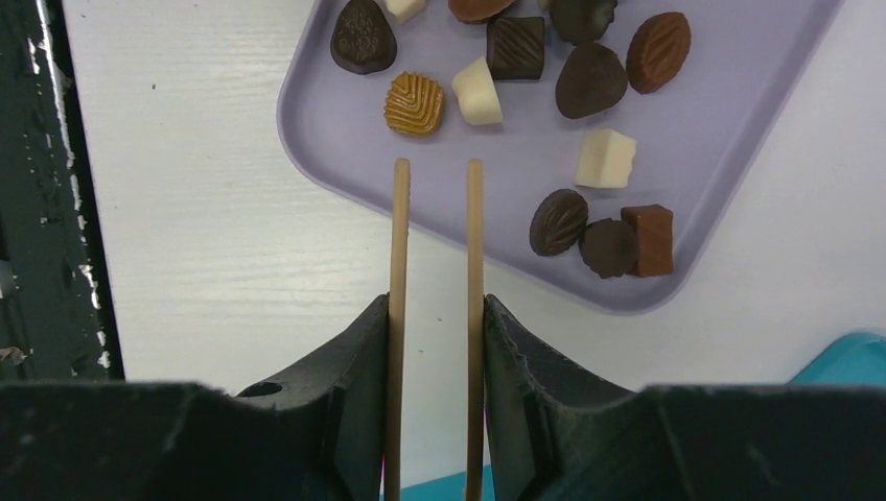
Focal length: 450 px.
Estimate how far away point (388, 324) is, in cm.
12.3
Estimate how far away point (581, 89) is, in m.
0.204
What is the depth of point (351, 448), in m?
0.075
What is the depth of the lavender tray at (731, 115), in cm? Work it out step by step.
True size ≈ 22.7 cm
Opposite edges: (289, 157), (753, 157)
Size in pixels = 753 - 289 = 464 px
Distance from the camera = focal length × true size / size in pixels = 450 × 22.7 / 464 = 22.0 cm
